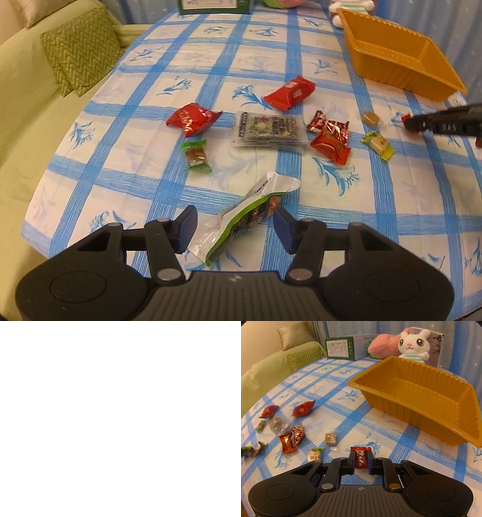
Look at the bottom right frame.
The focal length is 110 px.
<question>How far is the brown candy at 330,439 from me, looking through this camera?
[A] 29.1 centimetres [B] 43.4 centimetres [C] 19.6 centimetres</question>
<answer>C</answer>
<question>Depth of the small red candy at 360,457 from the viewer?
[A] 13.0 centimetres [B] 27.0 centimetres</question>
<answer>A</answer>
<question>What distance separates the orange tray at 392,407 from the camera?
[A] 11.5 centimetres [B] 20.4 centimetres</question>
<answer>B</answer>
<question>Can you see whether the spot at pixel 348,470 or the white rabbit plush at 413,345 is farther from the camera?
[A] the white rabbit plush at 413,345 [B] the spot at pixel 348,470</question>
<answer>A</answer>
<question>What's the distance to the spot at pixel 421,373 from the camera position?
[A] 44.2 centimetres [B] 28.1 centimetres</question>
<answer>B</answer>
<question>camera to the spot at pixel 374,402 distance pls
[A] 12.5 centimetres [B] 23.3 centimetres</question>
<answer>B</answer>
